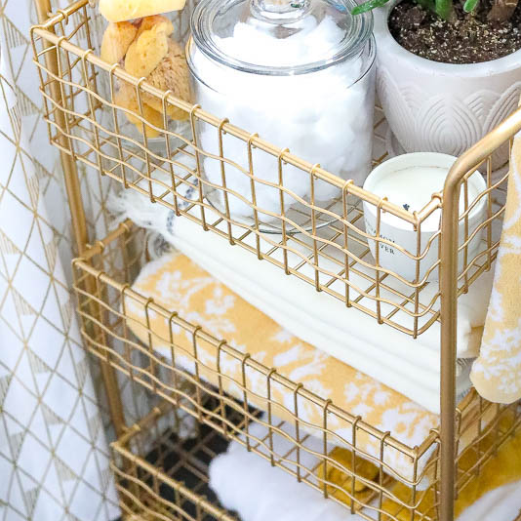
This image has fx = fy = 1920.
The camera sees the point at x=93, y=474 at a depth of 6.4 feet.
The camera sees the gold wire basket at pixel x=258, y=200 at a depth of 5.0 feet.
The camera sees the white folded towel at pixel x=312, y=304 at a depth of 5.1 feet.
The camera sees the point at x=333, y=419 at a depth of 5.4 feet.
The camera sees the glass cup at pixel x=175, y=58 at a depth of 5.1 feet.
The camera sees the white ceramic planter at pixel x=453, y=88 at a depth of 4.8 feet.
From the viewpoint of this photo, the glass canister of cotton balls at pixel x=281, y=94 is 4.7 feet away.
